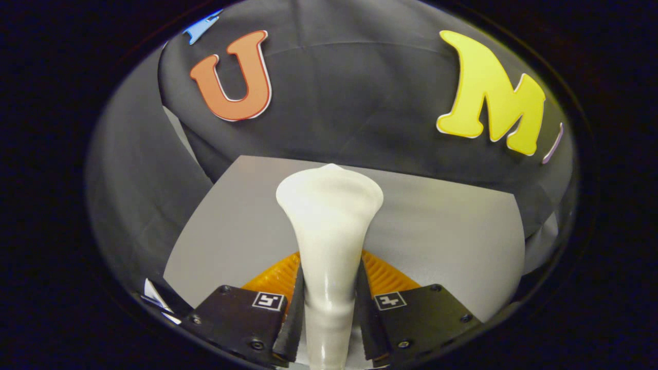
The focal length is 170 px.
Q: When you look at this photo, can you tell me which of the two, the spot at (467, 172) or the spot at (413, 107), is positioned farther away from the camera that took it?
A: The spot at (467, 172)
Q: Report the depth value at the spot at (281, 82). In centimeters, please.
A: 25 cm
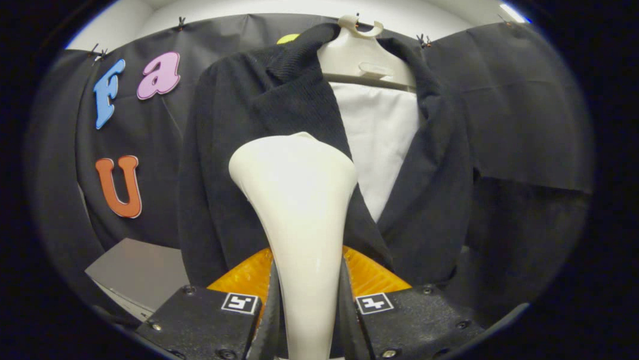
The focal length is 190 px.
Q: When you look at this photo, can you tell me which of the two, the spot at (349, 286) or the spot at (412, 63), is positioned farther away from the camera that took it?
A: The spot at (412, 63)
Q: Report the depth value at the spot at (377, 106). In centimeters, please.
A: 19 cm
